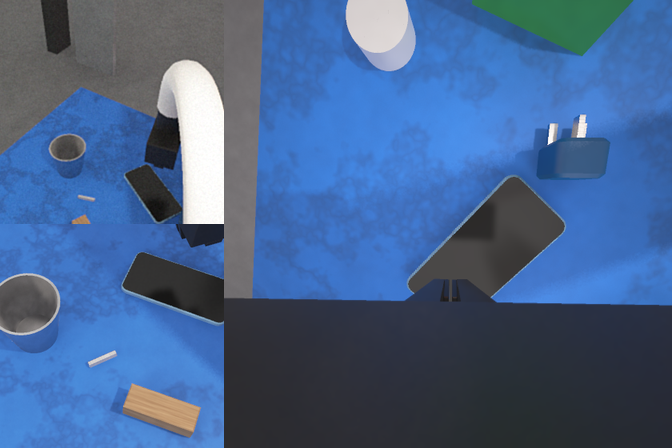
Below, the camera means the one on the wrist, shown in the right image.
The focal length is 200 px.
Which way should you move, and how far in each direction, so you point directly at the cap at <382, 31>, in inches?
Answer:
left 2.0 / up 6.7
Determine the lateral and vertical displacement of the end effector required to align it with the charger at <573, 154> in the gripper's own frame. Report lengths in inches.
Answer:
right 3.2 / up 3.1
fingertips to the cap at <382, 31>, forward component along the gripper's axis only, in inches? Digits only.
Answer:
2.6
